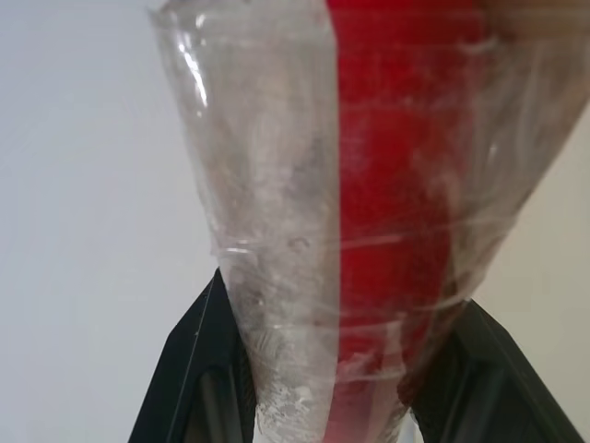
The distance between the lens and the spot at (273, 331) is 6.5 cm.
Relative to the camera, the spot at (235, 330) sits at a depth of 6.6 cm.
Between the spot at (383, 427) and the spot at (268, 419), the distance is 2.4 cm.
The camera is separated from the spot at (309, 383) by 6.6 cm.
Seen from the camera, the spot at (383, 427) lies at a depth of 7.4 cm.
